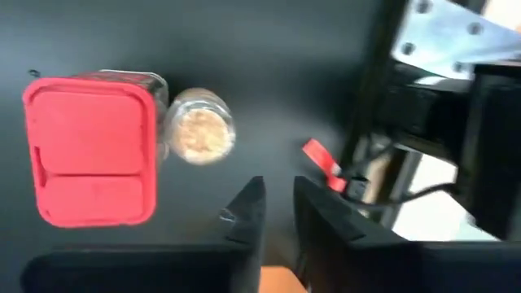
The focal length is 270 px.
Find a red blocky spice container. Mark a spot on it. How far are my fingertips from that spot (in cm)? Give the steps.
Where the fingertips would meet: pixel (284, 189), depth ~ 10.9 cm
Red blocky spice container: pixel (89, 150), depth ~ 10.9 cm
Forward = object depth - fingertip depth = 10.9 - 10.9 = 0.0 cm
Right of the fingertips ~ -8.0 cm
Down from the fingertips ~ -1.6 cm
Distance = sqrt(forward**2 + right**2 + down**2) = sqrt(0.0**2 + (-8.0)**2 + (-1.6)**2) = 8.2 cm
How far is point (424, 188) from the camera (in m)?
0.240
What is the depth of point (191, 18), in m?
0.175
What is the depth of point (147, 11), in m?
0.169
